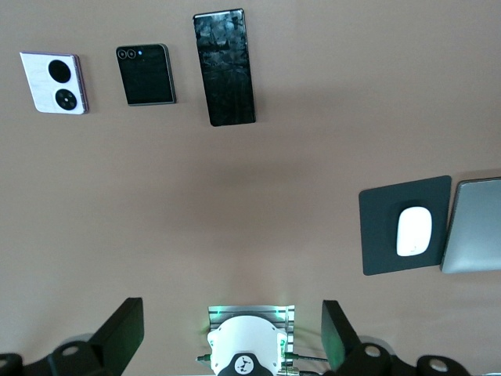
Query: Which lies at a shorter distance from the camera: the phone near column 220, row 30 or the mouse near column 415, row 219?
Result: phone
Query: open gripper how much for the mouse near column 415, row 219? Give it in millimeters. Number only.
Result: 62
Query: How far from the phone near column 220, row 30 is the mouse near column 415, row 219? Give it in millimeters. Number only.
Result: 455
